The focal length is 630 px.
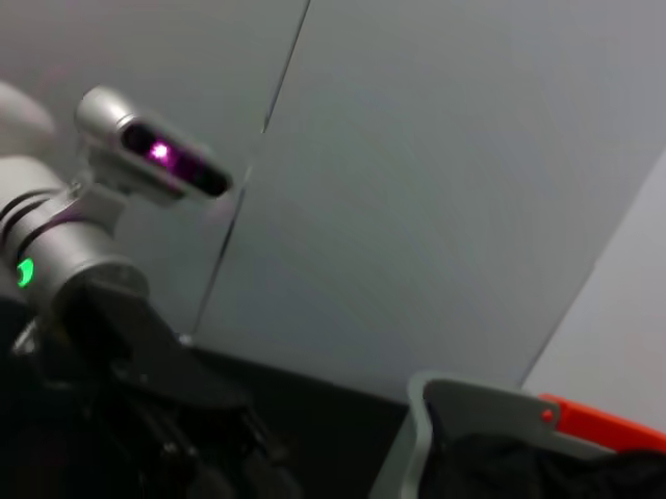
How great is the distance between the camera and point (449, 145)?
2.025 ft

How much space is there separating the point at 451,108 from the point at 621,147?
180 millimetres

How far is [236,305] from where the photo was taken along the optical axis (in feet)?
2.17

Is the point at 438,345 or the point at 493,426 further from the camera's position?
the point at 438,345

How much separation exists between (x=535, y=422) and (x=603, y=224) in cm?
30.0

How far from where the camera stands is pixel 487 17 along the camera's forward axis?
0.57 meters

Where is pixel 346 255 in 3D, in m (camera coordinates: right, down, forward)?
(0.006, 0.004, 0.654)

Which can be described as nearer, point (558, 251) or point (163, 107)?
point (163, 107)

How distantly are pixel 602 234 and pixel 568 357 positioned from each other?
138 mm

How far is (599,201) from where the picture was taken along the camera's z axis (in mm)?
657

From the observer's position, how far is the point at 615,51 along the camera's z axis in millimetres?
591

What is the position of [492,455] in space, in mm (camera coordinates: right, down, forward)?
(101, 136, 421)

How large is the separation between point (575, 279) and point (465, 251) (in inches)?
5.17

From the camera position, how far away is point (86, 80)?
55.3 cm

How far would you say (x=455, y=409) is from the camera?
42.1 centimetres

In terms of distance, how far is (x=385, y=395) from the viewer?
0.73 meters

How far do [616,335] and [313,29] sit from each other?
417 mm

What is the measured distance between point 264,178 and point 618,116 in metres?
0.35

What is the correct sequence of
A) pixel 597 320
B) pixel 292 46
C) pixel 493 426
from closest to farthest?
1. pixel 493 426
2. pixel 292 46
3. pixel 597 320

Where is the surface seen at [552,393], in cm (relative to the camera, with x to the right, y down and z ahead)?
(23.4, 15.7, 70.0)

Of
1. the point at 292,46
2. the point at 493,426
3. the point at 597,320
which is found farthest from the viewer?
the point at 597,320

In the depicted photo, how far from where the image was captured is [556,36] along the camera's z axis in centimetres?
58.3

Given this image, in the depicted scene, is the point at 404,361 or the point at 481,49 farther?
the point at 404,361
